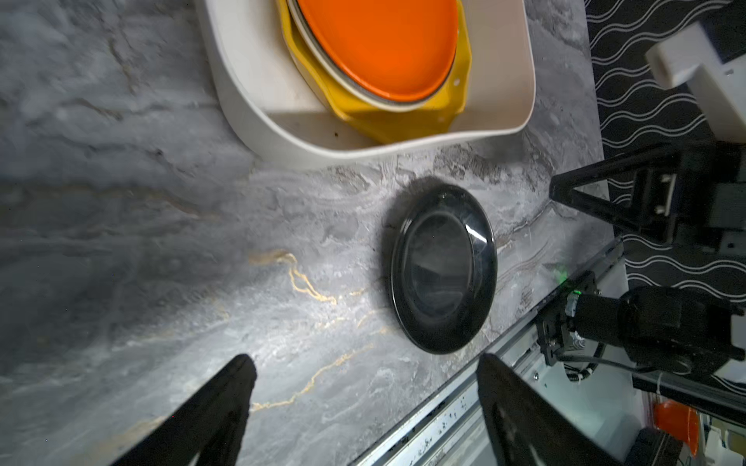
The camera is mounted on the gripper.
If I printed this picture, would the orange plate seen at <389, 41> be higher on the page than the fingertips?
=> Yes.
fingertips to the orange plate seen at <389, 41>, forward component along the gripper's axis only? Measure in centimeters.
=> Close to 18.0 cm.
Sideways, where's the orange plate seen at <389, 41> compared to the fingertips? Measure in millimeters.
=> It's 21 mm to the right.
